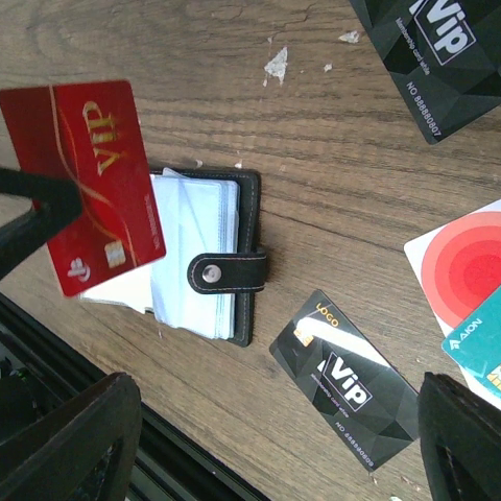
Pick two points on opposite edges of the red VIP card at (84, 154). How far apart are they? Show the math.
Physical span ≈ 8.2 cm
Endpoints: (61, 85), (123, 272)
Span in the image = sqrt((123 - 61)^2 + (272 - 85)^2) = 197 px
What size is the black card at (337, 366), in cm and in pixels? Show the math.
Physical span ≈ 8.5 cm
Endpoints: (295, 316), (405, 447)
Span in the image = sqrt((405 - 295)^2 + (447 - 316)^2) = 171 px
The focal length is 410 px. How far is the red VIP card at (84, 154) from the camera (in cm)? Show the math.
Depth = focal length * physical span / span in the image = 410 * 8.2 / 197 = 17.1 cm
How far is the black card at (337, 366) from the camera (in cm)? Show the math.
Depth = focal length * physical span / span in the image = 410 * 8.5 / 171 = 20.4 cm
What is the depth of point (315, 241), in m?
0.215
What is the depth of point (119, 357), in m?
0.340
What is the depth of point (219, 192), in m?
0.236
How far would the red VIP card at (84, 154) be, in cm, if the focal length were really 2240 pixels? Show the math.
Depth = focal length * physical span / span in the image = 2240 * 8.2 / 197 = 93.2 cm
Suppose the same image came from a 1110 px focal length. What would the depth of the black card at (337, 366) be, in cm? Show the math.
Depth = focal length * physical span / span in the image = 1110 * 8.5 / 171 = 55.2 cm
